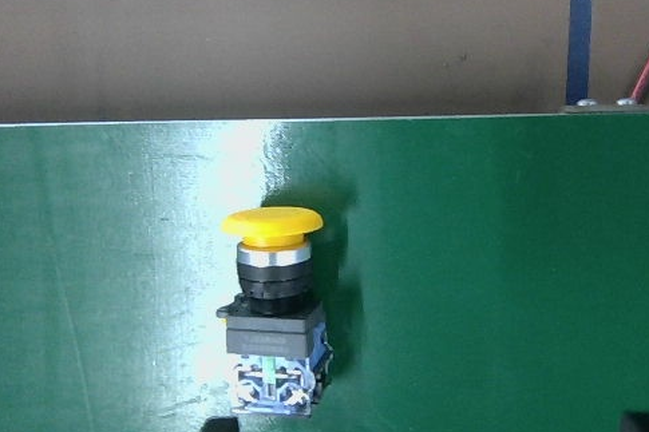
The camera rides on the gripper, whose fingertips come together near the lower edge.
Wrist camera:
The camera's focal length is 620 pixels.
Relative to the hand, does the yellow-capped button fall on the left or right?
Answer: left
What is the remaining forward travel for the fingers to reach the yellow-capped button in inches? Digits only.
Answer: 3.4
